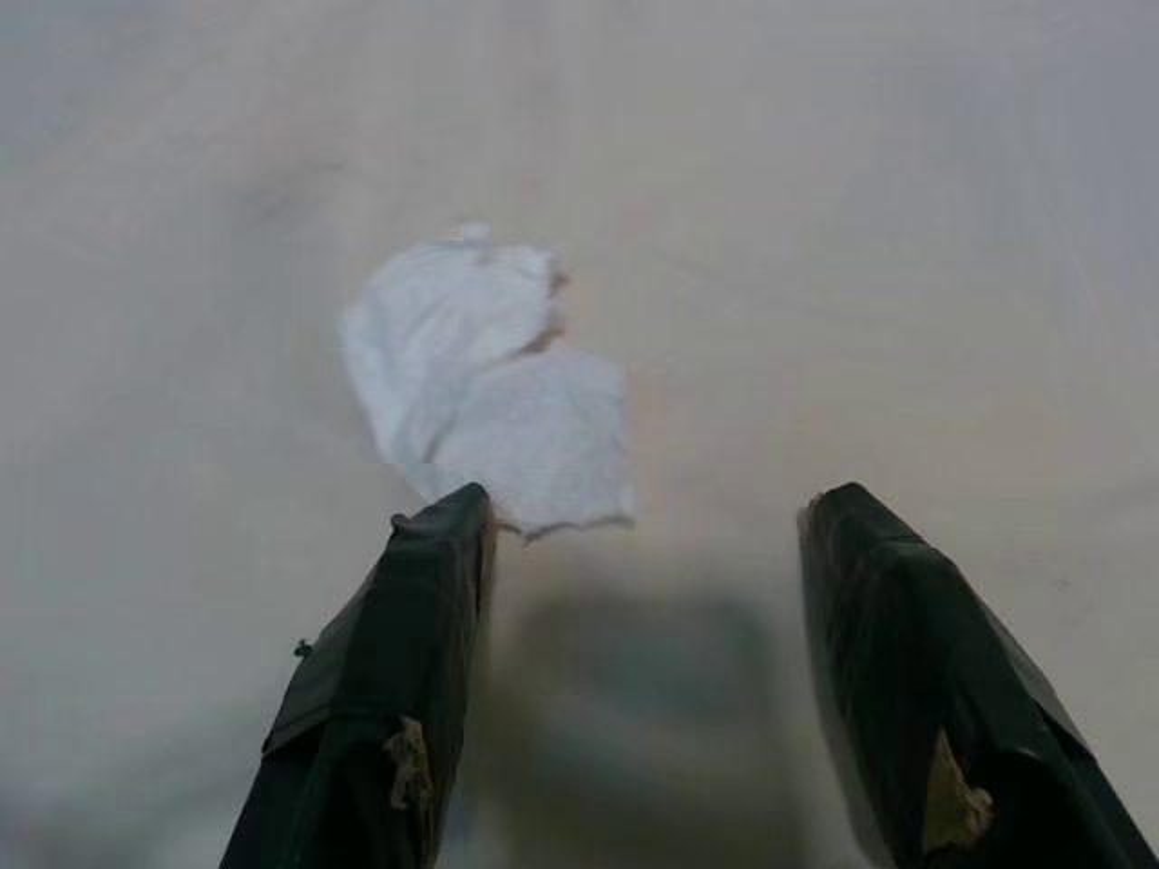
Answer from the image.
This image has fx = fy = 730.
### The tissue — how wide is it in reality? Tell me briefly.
The breadth of the tissue is about 3.8 cm.

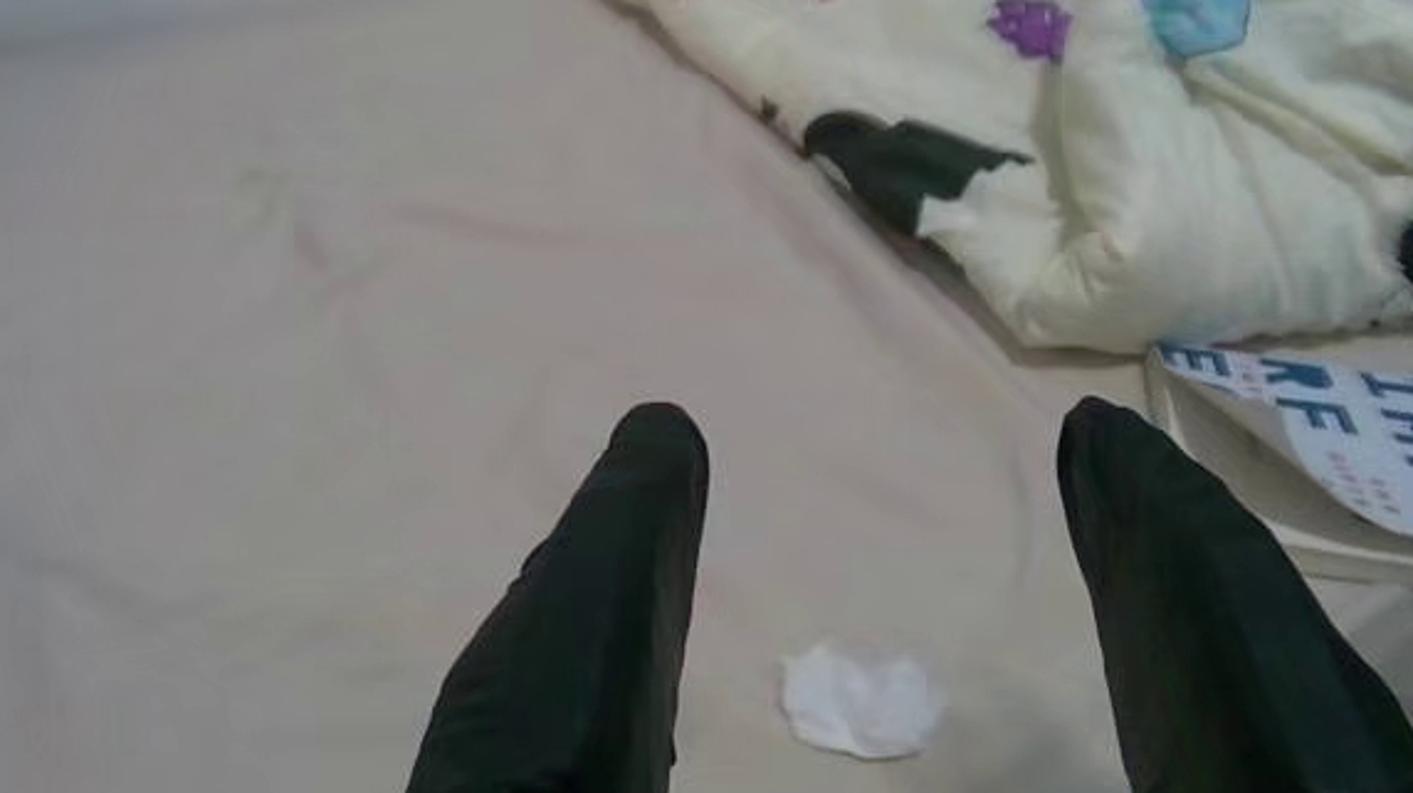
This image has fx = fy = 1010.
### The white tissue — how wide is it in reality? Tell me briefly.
The breadth of the white tissue is about 4.7 cm.

